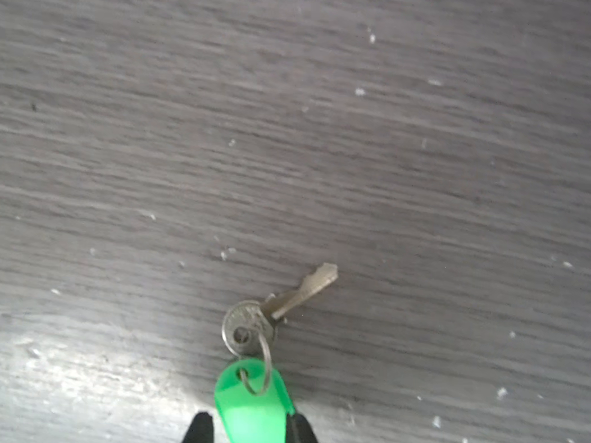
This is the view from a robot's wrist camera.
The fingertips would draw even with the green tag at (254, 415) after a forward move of 0.4 inches.
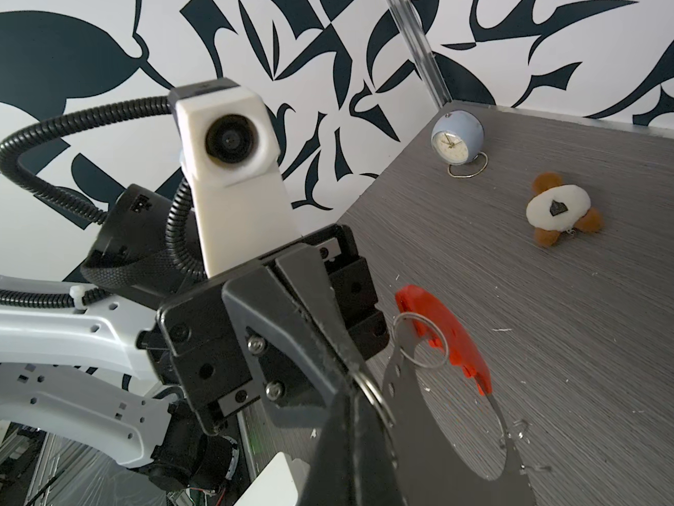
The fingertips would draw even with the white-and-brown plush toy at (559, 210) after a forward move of 13.2 inches.
